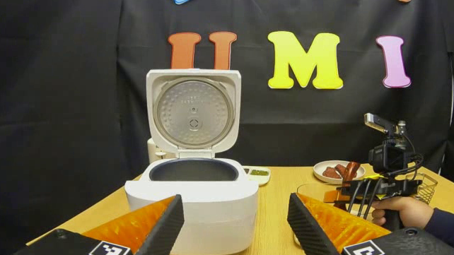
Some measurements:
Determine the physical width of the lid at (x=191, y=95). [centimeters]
22.2 centimeters

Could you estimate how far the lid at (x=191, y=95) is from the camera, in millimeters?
519 millimeters

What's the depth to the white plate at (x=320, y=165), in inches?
30.4 inches

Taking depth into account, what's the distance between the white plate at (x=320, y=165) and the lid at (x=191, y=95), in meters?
0.561 meters

